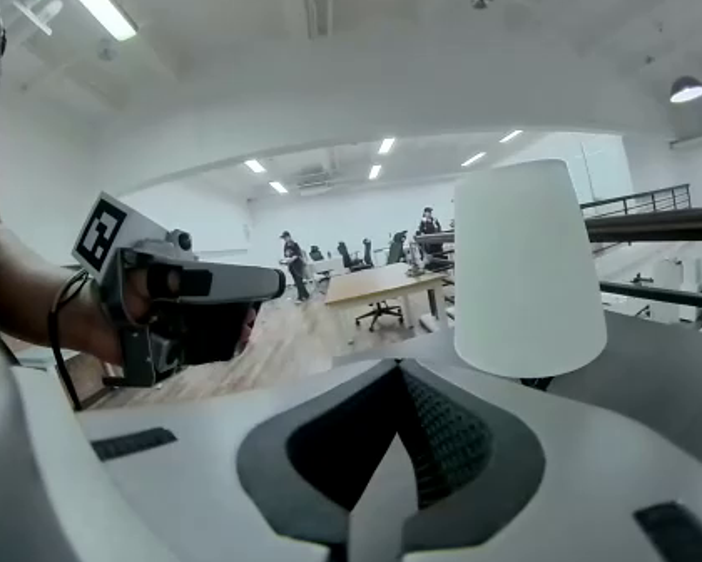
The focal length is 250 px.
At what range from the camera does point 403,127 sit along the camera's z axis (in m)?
2.493

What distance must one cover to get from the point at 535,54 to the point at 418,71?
1876mm

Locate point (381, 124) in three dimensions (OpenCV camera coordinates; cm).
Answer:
(29.0, -173.2, 247.2)

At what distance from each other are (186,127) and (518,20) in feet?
14.567

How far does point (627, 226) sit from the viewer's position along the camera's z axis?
44.6cm

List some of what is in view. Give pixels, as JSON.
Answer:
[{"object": "lamp", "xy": [527, 265]}]

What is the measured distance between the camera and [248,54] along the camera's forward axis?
6.963 feet

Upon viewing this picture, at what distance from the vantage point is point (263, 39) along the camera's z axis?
2060 millimetres

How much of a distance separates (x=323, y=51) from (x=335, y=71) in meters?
0.281

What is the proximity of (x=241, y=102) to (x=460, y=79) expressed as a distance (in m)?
2.573

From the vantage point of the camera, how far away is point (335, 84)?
228.9 cm

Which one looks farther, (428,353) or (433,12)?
(433,12)

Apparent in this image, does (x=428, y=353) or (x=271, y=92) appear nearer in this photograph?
(x=428, y=353)

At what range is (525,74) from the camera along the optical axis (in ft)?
7.137

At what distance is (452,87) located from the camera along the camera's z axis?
2.308 m

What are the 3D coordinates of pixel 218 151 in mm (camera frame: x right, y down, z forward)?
(-1508, -1349, 2480)

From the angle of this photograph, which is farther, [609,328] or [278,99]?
[278,99]

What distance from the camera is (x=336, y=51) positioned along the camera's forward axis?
2.143 meters
